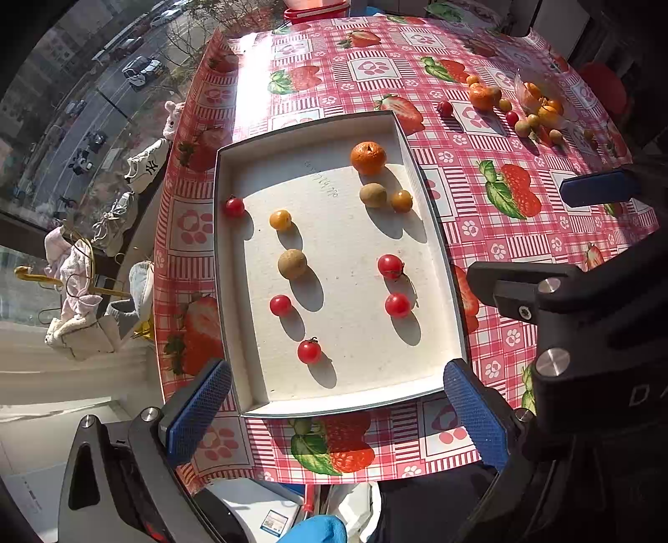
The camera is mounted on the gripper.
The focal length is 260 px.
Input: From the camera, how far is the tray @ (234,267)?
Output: 25.9 centimeters
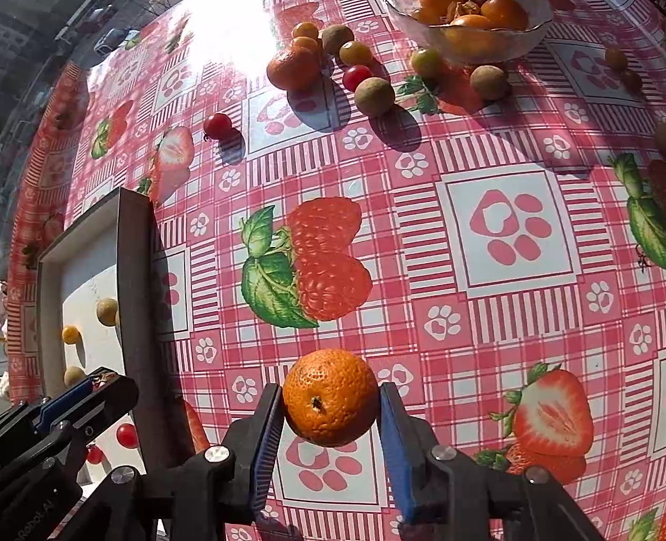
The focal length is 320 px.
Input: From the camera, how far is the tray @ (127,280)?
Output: 21.5 centimeters
